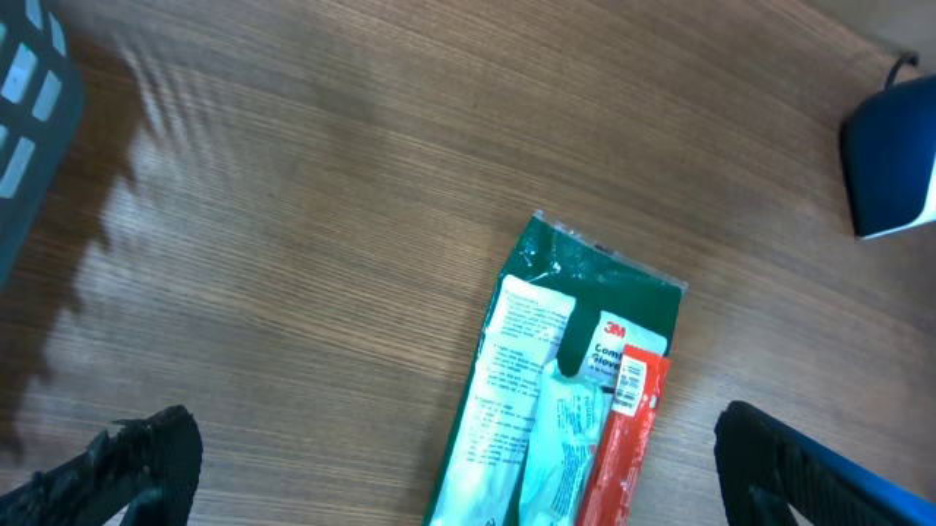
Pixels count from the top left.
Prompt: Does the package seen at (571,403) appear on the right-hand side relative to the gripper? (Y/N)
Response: Y

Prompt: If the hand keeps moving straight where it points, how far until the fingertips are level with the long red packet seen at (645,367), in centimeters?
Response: Still 19 centimeters.

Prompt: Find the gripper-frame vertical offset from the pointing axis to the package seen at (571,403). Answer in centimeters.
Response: For the arm to point straight at the package seen at (571,403), its up/down shift in the tool frame is 13 centimeters down.

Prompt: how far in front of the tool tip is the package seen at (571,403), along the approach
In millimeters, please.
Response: Something like 148 millimeters.

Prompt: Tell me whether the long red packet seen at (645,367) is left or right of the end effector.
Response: The answer is right.

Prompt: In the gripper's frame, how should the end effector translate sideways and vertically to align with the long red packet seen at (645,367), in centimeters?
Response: Move the gripper 12 centimeters to the right and 13 centimeters down.

